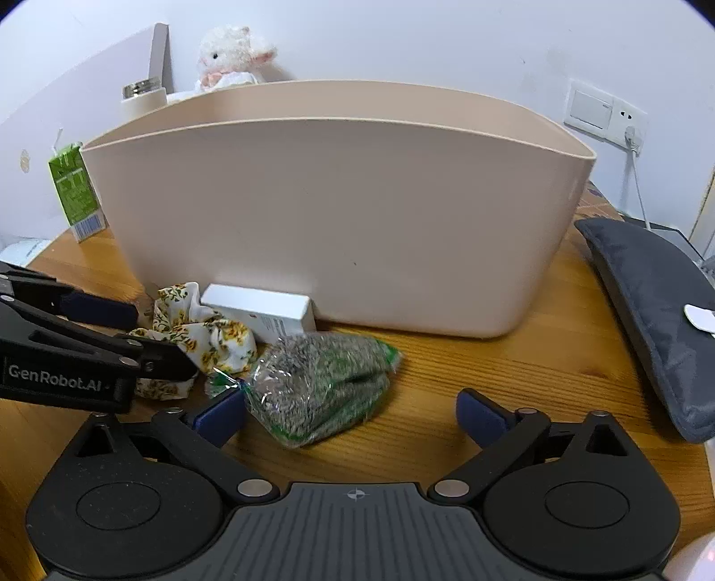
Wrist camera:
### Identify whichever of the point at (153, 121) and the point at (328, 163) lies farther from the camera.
the point at (153, 121)

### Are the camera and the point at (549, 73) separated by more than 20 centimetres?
yes

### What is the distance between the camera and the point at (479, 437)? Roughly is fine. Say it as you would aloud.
eleven centimetres

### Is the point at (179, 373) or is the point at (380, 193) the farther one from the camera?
the point at (179, 373)

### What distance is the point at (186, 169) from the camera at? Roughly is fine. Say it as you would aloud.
twelve centimetres

